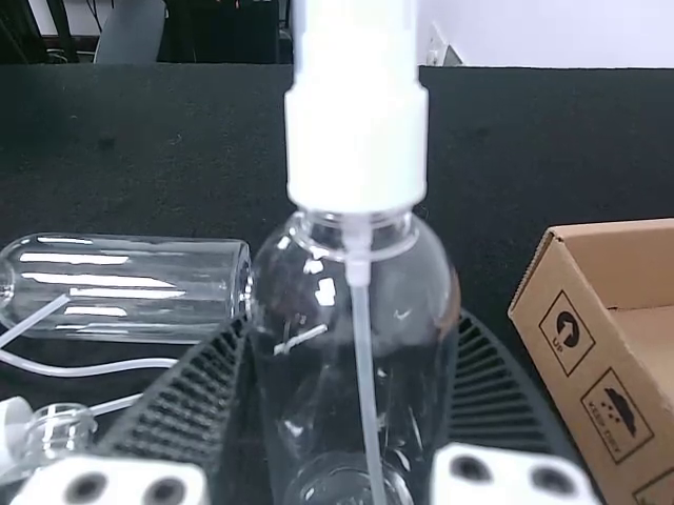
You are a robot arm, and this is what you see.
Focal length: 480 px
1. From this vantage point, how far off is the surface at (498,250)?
The camera is 22.3 centimetres from the surface at (498,250).
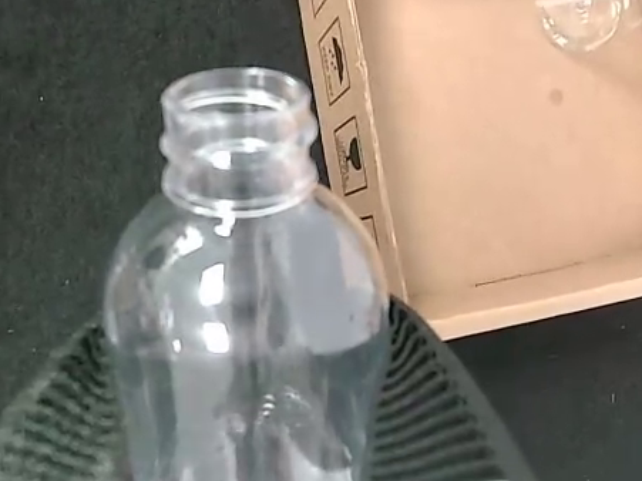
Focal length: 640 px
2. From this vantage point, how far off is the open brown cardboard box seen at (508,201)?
The camera is 24.3 centimetres from the open brown cardboard box seen at (508,201).
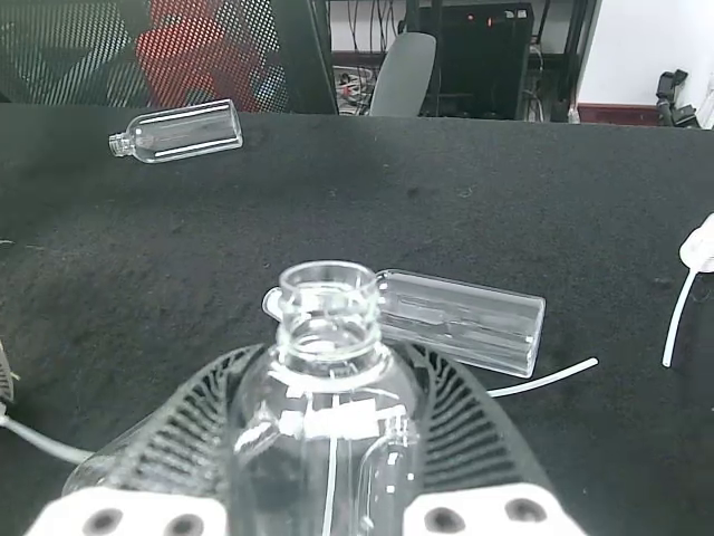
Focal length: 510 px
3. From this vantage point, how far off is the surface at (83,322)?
The camera is 30.3 centimetres from the surface at (83,322).
